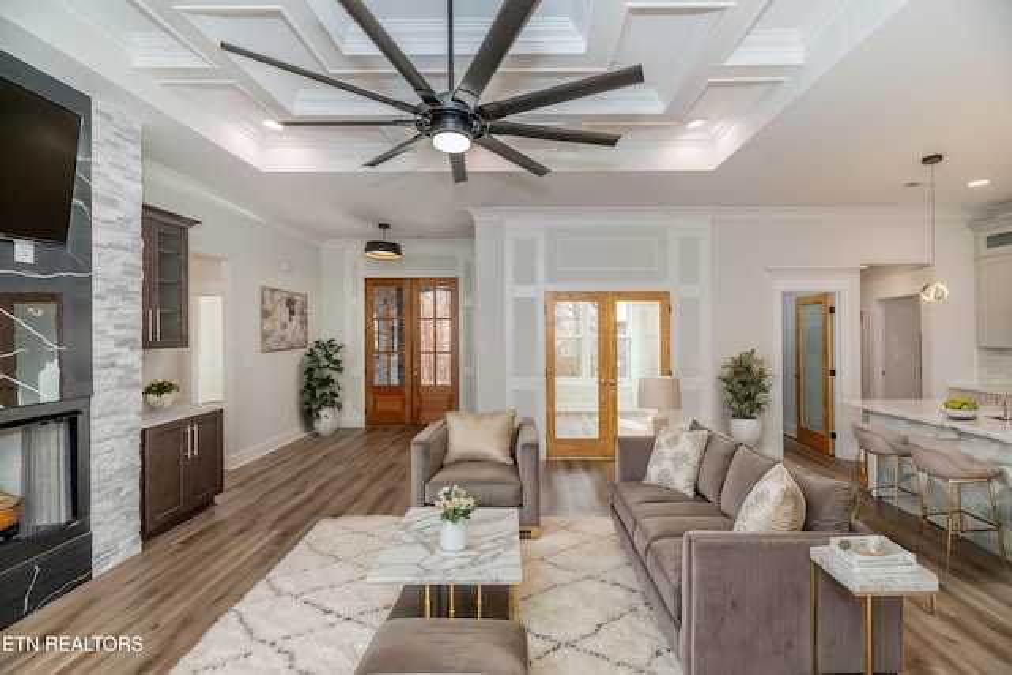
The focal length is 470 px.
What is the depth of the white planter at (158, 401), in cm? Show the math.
Endpoints: (143, 396), (177, 394)
Real size ≈ 28.7 cm
Size in pixels = √((177 − 143)² + (396 − 394)²) = 34 px
Distance from the camera = focal length × real size / size in pixels = 470 × 28.7 / 34 = 396.7 cm
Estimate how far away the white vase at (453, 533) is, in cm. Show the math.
Endpoints: (450, 520), (451, 552)
Real size ≈ 15.5 cm
Size in pixels = √((451 − 450)² + (552 − 520)²) = 32 px
Distance from the camera = focal length × real size / size in pixels = 470 × 15.5 / 32 = 227.7 cm
